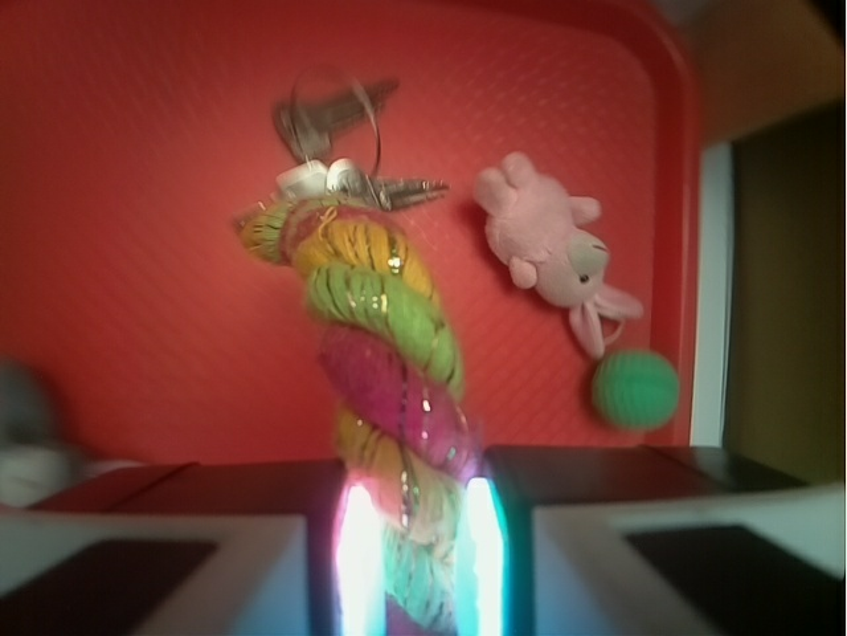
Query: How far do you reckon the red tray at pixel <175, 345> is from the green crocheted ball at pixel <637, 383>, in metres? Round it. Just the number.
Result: 0.21
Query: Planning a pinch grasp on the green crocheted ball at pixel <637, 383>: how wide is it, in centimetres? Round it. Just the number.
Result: 4
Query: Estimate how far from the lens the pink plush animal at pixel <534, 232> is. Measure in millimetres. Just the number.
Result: 194
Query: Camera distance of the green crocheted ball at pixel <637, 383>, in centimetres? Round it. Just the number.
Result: 20
